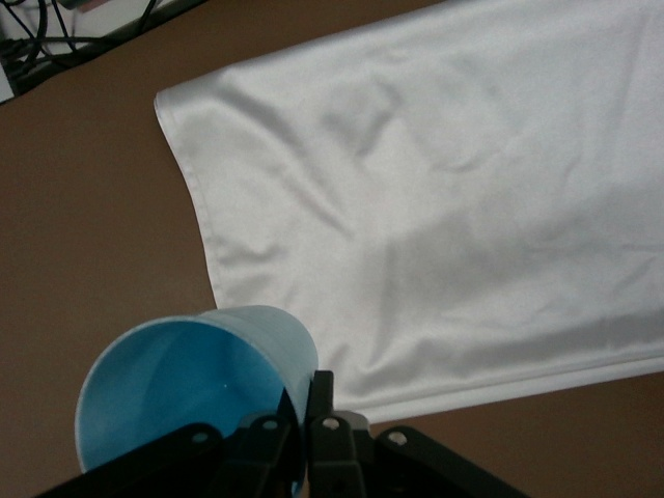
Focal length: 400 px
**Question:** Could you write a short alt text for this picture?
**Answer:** A black gripper holds a light blue cup beside a shiny, pale folded cloth on a brown surface.

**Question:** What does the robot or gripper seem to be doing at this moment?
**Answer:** It seems to be gripping a cup by its side, either picking it up or setting it down.

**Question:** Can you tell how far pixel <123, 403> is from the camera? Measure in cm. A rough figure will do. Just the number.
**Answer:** 15

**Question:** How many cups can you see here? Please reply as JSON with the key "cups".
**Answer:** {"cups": 1}

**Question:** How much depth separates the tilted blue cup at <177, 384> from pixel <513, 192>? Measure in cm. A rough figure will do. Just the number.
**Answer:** 18

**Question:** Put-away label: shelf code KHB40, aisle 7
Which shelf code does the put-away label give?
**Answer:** The label gives the shelf code KHB40.

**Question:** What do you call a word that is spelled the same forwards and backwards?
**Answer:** A word that reads the same in both directions is called a palindrome.

